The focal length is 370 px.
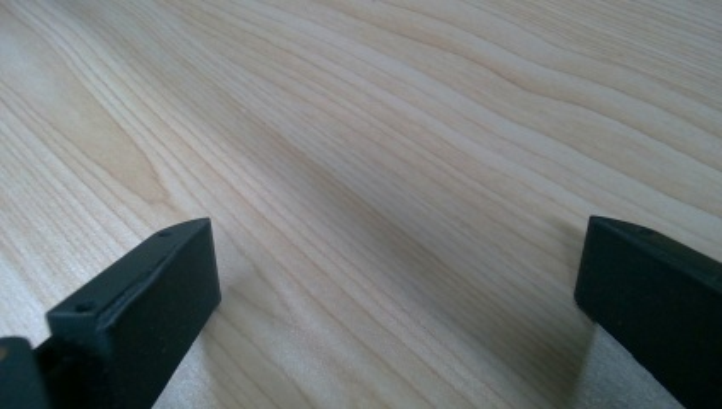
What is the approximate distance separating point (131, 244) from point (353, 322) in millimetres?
64

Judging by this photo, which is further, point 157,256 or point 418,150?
point 418,150

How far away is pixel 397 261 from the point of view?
0.100 metres

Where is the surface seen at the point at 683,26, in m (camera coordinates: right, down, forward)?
(0.126, -0.069, 0.144)

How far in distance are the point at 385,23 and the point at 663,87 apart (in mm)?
102

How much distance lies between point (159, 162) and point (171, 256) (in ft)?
0.201

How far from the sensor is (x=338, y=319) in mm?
93

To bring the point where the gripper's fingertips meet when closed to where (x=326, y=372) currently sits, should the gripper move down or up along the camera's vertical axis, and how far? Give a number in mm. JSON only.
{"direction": "down", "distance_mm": 33}

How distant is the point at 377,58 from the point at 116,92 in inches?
3.62

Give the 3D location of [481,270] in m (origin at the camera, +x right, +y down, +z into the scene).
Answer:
(0.032, 0.018, 0.099)

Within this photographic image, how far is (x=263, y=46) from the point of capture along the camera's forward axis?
0.137 m

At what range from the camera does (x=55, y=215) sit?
0.106 meters

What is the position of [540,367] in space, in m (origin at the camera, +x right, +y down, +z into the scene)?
(0.043, 0.039, 0.088)

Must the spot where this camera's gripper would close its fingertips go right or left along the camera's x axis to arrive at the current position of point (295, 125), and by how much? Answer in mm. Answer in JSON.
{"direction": "left", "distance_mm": 30}

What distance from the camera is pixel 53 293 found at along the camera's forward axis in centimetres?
9.5

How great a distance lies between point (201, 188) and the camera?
11.0 centimetres

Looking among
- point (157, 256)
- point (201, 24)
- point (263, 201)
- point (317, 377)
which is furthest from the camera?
point (201, 24)

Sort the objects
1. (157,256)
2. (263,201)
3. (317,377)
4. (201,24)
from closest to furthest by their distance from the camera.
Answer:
(157,256) → (317,377) → (263,201) → (201,24)

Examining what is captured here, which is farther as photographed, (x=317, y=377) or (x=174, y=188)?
(x=174, y=188)

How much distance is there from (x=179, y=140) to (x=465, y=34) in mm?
110

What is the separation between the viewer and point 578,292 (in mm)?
92

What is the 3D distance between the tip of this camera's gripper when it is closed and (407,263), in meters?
0.016

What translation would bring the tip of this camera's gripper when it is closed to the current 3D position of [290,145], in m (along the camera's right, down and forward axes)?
(-0.031, -0.025, 0.005)

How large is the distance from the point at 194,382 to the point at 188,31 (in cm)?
12.5

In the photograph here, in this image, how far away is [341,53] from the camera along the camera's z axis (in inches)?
5.36

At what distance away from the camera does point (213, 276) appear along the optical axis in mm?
79

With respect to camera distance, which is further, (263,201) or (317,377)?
(263,201)
